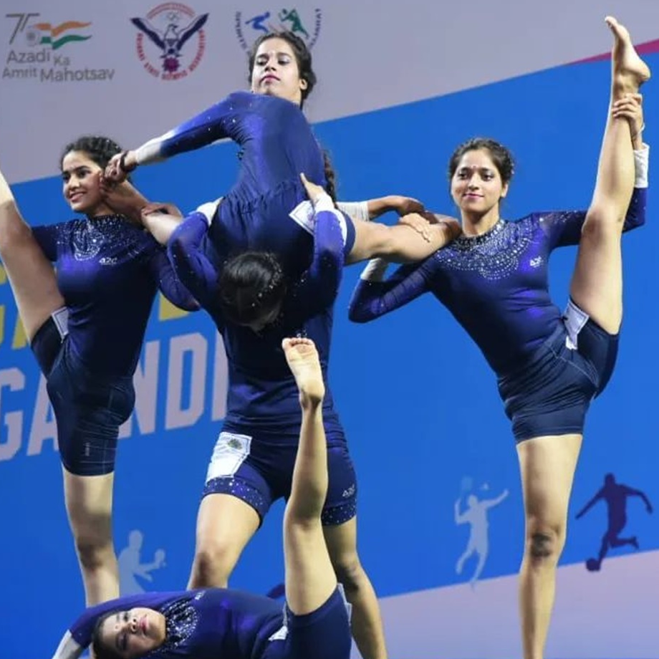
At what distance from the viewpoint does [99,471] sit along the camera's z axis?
27.9ft

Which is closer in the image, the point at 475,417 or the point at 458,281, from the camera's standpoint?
the point at 458,281

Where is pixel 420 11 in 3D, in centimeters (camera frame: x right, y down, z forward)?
(35, -122, 1152)

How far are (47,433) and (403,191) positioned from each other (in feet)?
5.53

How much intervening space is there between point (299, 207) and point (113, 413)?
1.36 m

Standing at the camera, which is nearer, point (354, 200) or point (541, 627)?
point (541, 627)

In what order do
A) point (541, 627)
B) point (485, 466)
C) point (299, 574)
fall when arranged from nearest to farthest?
point (299, 574) → point (541, 627) → point (485, 466)

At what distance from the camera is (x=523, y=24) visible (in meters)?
11.4

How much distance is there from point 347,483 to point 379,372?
3.99 meters

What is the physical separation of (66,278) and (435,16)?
3522mm

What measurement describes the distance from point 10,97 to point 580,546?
9.43 feet

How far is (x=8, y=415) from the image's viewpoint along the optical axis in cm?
1176

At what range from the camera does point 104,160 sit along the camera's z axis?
28.2ft

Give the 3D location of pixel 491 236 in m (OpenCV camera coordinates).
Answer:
(0.45, -0.26, 8.28)

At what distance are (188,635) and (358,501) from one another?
4450 mm

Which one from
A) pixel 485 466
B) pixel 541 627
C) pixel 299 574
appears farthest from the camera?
pixel 485 466

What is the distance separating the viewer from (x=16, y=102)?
1185cm

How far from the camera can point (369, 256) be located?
7750 millimetres

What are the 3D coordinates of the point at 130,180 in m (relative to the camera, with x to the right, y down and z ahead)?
(-0.77, -0.58, 11.60)

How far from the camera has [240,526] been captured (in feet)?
23.9

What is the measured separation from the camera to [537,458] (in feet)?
26.1

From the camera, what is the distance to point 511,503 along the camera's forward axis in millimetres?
11160

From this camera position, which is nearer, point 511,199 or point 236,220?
point 236,220
